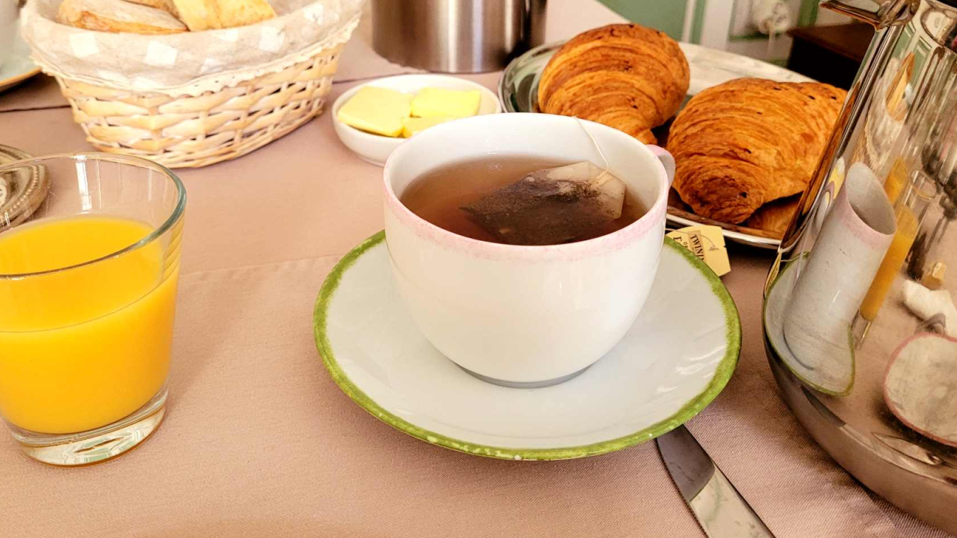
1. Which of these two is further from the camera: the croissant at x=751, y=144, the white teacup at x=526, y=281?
The croissant.
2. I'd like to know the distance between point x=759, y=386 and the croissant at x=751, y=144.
5.4 inches.
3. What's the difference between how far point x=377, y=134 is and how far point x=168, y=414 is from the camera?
6.5 inches.
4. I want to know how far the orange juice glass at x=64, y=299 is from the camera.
14.6 inches.
